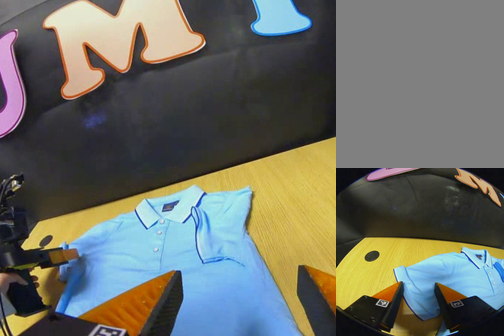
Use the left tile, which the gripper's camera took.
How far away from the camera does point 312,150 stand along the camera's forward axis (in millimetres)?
513

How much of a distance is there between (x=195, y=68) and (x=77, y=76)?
281 mm

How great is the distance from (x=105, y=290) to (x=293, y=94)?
2.094 ft

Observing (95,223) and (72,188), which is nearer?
(95,223)

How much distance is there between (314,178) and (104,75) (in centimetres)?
53.2

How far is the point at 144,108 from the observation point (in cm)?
53.1

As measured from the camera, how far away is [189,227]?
422mm

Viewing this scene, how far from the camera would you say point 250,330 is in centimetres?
20.0

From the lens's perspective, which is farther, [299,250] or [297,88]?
[297,88]

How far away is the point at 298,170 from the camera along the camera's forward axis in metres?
0.459

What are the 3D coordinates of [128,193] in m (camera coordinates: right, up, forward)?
(-0.111, -0.078, 0.637)

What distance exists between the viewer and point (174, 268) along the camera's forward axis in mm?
344

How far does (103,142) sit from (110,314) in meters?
0.513

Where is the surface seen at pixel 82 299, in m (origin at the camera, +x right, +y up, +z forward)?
(-0.167, -0.243, 0.323)

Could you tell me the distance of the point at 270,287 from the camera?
23.9cm

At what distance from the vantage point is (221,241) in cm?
34.8

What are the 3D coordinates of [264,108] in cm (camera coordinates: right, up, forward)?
(23.1, 17.0, 52.5)

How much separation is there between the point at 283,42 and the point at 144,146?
453 mm

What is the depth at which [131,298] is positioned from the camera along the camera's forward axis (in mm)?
111

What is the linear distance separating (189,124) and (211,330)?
47.6 cm

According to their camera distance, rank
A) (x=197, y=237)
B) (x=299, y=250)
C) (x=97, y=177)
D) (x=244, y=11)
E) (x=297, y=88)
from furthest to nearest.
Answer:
(x=97, y=177), (x=297, y=88), (x=244, y=11), (x=197, y=237), (x=299, y=250)

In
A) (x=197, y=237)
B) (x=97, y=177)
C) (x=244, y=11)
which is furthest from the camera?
(x=97, y=177)
